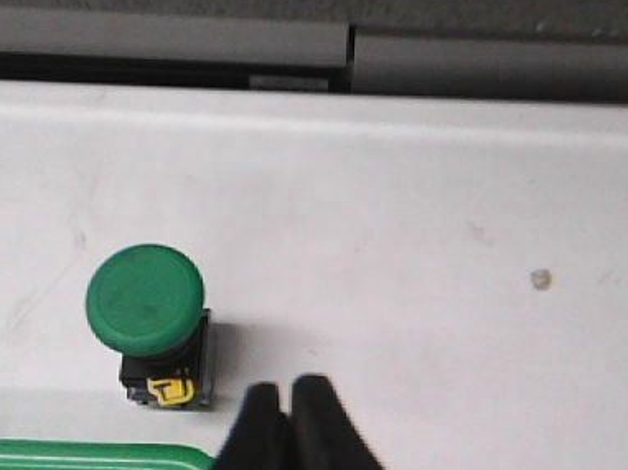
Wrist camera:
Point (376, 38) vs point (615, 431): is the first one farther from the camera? Yep.
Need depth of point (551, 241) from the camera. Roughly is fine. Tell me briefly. Its depth is about 35 cm.
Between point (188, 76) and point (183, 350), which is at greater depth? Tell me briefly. Point (188, 76) is further.
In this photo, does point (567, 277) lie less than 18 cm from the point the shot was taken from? Nope.
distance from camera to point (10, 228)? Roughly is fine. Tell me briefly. 35 cm.
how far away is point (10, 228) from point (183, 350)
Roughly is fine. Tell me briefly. Around 13 cm.
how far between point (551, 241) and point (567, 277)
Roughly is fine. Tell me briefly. Estimated: 2 cm.
